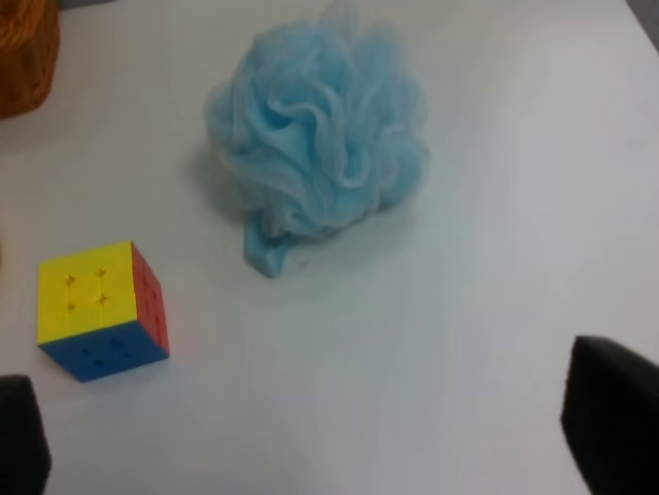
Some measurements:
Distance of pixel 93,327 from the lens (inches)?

10.7

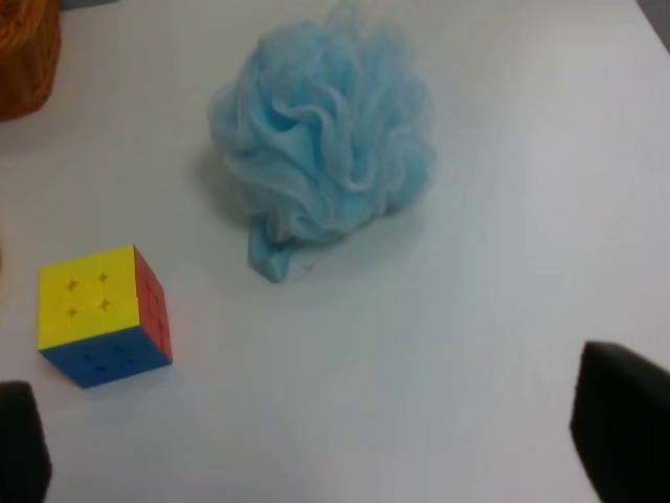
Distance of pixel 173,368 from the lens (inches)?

12.7

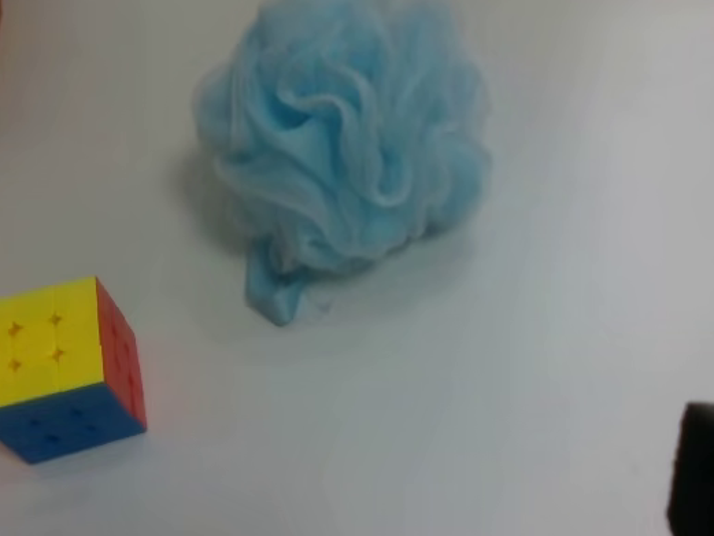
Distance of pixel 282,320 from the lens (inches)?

14.4

